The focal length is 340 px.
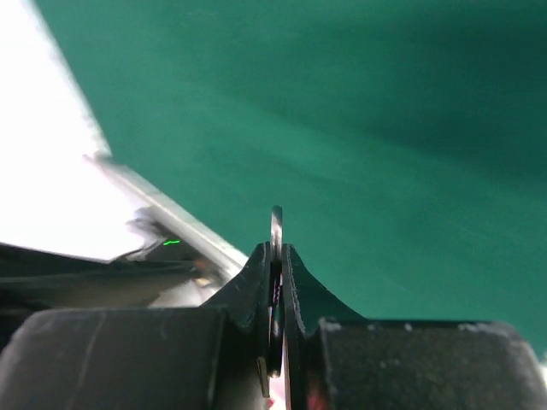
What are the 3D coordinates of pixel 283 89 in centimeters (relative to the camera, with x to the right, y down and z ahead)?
(0.2, -6.9, 19.2)

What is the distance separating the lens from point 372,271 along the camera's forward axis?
0.240m

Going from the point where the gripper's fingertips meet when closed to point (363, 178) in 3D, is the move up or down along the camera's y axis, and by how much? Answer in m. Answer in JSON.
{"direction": "up", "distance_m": 0.036}

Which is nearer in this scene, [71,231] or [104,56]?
[104,56]

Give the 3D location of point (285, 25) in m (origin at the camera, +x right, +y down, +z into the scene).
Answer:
(0.003, -0.091, 0.164)

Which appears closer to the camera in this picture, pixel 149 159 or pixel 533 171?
pixel 533 171

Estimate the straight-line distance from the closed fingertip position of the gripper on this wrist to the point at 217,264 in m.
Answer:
0.364

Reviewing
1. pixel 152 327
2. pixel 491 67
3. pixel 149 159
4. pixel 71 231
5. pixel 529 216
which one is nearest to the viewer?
pixel 152 327

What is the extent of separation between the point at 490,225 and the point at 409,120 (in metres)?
0.061

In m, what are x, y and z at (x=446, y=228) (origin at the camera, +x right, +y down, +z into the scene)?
(0.085, 0.009, 0.171)

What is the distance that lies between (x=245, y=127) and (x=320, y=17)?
0.343 ft

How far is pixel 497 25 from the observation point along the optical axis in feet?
0.355

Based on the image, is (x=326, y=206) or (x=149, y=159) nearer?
(x=326, y=206)

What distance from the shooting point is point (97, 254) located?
796mm

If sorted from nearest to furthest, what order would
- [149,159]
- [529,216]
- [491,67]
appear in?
[491,67], [529,216], [149,159]

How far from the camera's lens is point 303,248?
289 mm

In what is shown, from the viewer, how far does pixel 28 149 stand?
22.47 inches

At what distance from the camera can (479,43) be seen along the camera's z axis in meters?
0.114

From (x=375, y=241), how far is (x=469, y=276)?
0.057 meters

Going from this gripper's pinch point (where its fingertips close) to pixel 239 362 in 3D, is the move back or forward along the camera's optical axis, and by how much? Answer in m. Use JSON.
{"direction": "back", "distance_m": 0.099}

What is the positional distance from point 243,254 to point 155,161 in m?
0.158

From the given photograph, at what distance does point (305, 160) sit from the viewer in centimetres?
21.7

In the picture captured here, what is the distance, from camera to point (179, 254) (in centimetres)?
51.4

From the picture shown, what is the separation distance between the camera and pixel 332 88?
0.551ft

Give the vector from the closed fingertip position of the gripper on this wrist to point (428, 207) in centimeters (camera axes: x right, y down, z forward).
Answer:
(7.7, -2.0, 2.2)

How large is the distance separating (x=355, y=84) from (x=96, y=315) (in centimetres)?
15.2

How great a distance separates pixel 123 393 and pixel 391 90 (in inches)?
5.93
